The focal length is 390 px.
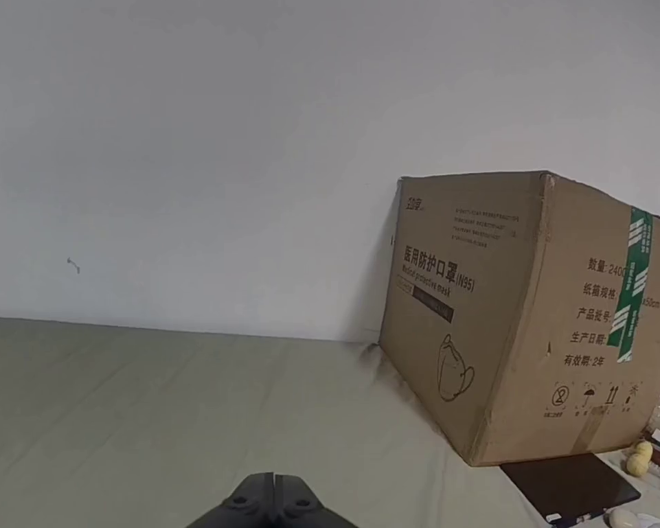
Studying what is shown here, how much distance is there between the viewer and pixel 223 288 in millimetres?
1069

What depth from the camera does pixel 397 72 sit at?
1.058 meters

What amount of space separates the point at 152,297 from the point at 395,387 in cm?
70.6

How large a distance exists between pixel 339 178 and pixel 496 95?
59.3 cm

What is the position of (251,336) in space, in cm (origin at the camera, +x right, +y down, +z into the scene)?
(-21.9, 20.2, 105.8)

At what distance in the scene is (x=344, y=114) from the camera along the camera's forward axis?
3.454 ft

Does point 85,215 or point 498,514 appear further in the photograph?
point 85,215

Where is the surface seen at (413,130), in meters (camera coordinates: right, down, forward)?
(0.248, -0.389, 1.100)

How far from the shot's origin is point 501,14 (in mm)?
1077

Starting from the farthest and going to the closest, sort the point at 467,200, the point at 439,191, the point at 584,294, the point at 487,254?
the point at 439,191
the point at 467,200
the point at 487,254
the point at 584,294

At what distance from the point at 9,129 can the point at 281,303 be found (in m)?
0.986

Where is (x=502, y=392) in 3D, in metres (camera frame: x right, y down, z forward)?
(0.286, 0.198, 0.579)

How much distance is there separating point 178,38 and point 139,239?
22.82 inches

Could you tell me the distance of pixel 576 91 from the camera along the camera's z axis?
1180mm

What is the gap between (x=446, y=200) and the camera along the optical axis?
2.770 feet

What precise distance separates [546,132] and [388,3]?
25.82 inches

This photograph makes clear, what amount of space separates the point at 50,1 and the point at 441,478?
1.539 metres

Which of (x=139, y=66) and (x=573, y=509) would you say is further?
(x=139, y=66)

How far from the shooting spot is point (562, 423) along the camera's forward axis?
0.616 m

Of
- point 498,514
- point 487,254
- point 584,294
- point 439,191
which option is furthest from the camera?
point 439,191

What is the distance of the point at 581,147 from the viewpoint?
122.4 centimetres

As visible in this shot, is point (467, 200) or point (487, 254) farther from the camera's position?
point (467, 200)

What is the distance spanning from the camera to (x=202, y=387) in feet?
2.395
